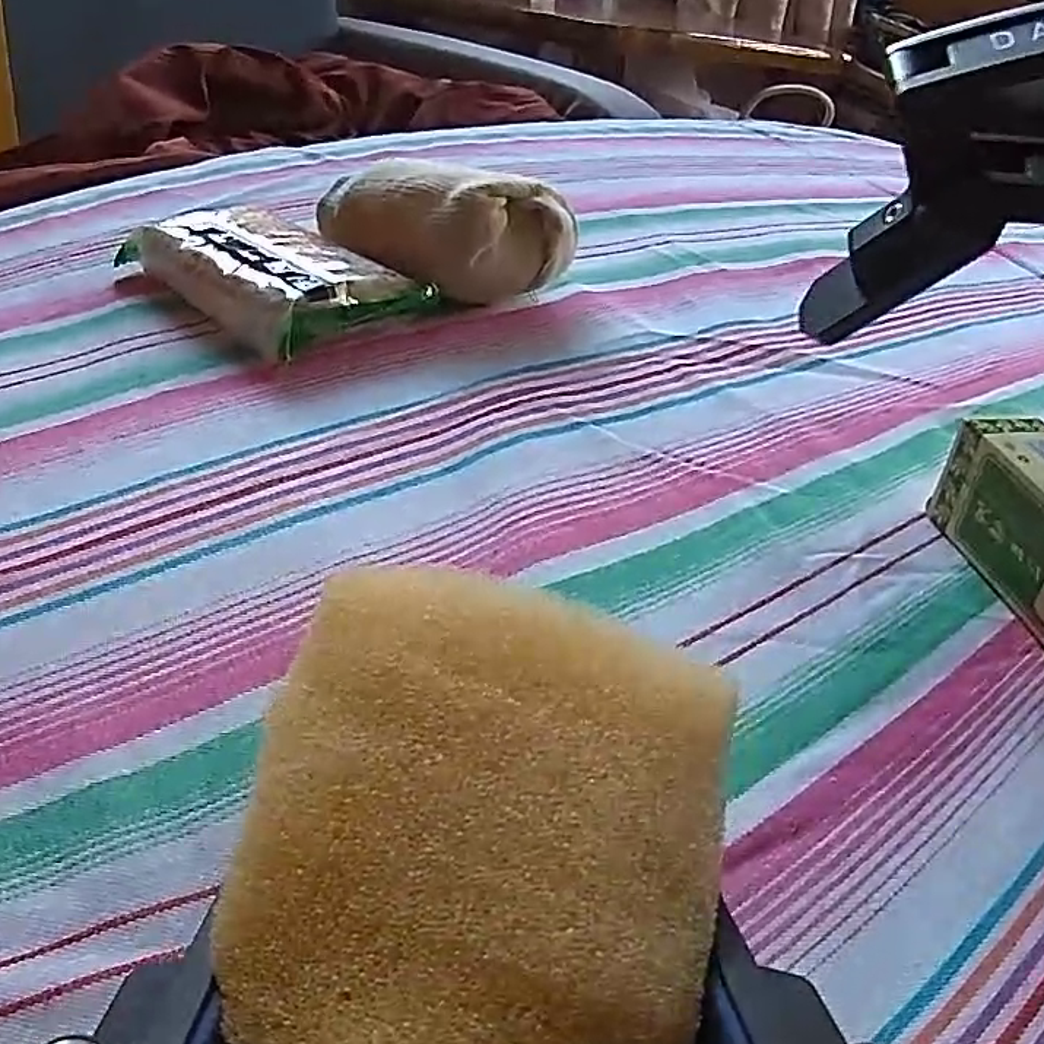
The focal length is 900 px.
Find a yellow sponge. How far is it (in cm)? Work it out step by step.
Position in the image: (473, 887)
Edge pixels: (246, 808), (715, 934)
Size in the image = sqrt((715 - 246)^2 + (934 - 808)^2) = 486 px
Real size ≈ 5.4 cm
Distance = focal length * real size / size in the image = 900 * 5.4 / 486 = 10.0 cm
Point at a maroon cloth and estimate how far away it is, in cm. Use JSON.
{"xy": [225, 89], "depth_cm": 52.3}
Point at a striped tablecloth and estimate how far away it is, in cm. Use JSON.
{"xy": [21, 628], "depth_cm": 15.9}
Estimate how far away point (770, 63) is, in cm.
93.8
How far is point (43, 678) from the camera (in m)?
0.151
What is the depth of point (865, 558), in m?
0.197
